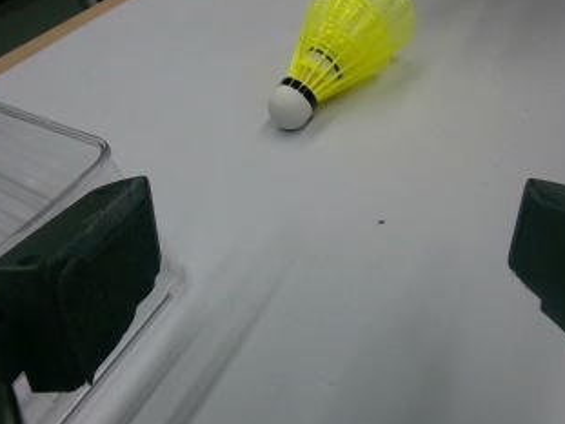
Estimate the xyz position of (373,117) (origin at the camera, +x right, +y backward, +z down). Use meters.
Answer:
(0.057, -0.243, -0.059)

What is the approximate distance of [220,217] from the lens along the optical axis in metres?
0.212

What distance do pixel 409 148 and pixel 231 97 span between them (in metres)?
0.136

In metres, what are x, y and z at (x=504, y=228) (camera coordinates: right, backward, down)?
(0.101, -0.174, 0.007)

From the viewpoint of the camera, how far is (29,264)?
0.206ft

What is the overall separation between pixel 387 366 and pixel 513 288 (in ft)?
0.203

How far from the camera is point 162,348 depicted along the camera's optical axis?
0.169 m

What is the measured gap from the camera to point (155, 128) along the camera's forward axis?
0.913ft

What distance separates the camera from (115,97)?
316mm

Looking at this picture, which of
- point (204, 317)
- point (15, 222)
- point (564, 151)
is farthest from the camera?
point (15, 222)

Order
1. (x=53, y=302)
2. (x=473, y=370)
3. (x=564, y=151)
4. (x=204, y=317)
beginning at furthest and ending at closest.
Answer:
(x=564, y=151) → (x=204, y=317) → (x=473, y=370) → (x=53, y=302)

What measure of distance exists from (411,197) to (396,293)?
0.056 m

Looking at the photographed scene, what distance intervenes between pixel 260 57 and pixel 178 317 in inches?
8.78

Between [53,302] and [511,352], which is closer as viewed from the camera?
[53,302]

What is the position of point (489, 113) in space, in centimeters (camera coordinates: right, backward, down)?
(12.3, -22.5, -5.8)

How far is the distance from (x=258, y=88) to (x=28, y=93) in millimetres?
206

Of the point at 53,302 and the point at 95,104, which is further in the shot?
the point at 95,104

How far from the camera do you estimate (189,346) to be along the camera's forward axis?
0.548ft

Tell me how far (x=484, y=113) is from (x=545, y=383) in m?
0.154

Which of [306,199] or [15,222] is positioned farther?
[15,222]

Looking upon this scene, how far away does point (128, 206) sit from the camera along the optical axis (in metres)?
0.083

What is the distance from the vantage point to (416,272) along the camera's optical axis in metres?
0.168

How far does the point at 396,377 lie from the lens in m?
0.142
